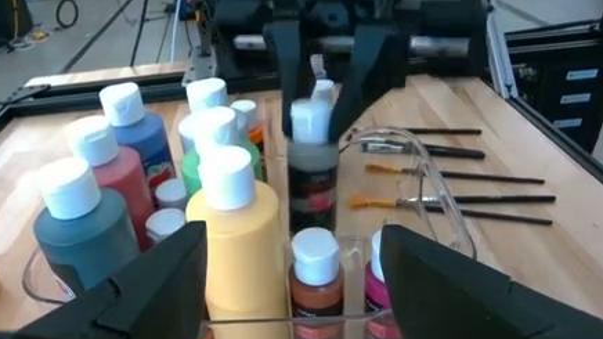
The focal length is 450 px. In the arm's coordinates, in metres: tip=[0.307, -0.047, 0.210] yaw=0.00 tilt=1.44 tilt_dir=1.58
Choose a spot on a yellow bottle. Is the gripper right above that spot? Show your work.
Yellow bottle: at (233, 273)
Going straight down, the gripper lands: below the picture
Gap right in the picture ≈ -0.028 m
Gap up in the picture ≈ 0.091 m
Picture right, in the arm's axes = (cos(yaw), sin(yaw)) = (cos(0.00), sin(0.00)) = (1.000, 0.000)
Picture up, in the arm's axes = (-sin(yaw), cos(yaw)) = (0.000, 1.000)
Move = gap right · picture right + gap up · picture up = -0.028 · (1.000, 0.000) + 0.091 · (0.000, 1.000) = (-0.028, 0.091) m
Goal = tip + move = (0.307, -0.047) + (-0.028, 0.091) = (0.279, 0.044) m
Distance to move = √((-0.028)² + 0.091²) = 0.095 m
Lined up (within 0.02 m)? 0.095 ≥ 0.02, so no
